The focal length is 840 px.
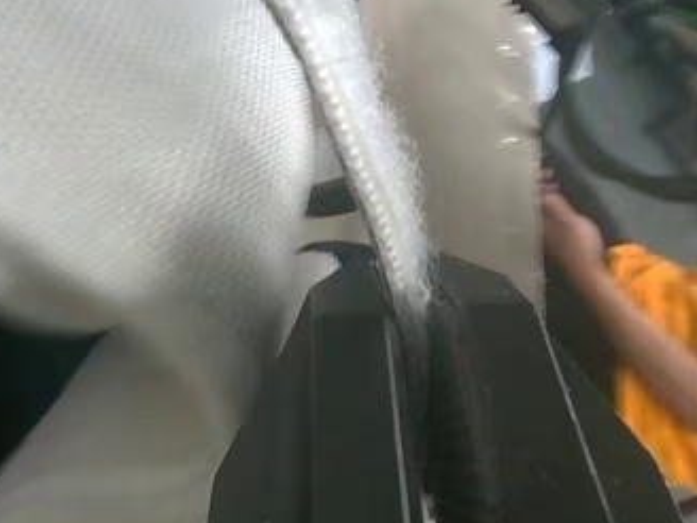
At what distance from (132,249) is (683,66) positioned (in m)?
0.283

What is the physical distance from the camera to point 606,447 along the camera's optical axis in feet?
0.213

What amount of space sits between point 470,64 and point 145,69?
0.318 metres

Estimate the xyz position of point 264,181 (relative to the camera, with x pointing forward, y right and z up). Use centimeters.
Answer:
(9.2, -0.9, 0.9)

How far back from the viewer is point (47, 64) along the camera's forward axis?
78 mm

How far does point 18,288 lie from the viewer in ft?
0.233

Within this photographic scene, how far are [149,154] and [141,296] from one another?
0.56 inches

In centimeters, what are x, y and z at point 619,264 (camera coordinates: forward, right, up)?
(101.6, 32.5, -0.3)

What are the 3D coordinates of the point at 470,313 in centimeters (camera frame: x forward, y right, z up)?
(7.4, 1.1, -0.4)

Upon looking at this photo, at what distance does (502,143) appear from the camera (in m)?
0.379

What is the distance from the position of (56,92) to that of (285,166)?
2.8cm

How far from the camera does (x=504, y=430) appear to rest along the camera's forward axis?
2.53 inches

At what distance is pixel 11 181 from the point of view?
0.070 meters

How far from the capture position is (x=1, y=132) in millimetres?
71

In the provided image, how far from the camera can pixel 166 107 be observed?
0.279 ft

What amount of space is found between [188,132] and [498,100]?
0.321 metres

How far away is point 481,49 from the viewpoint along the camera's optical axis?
0.393 meters
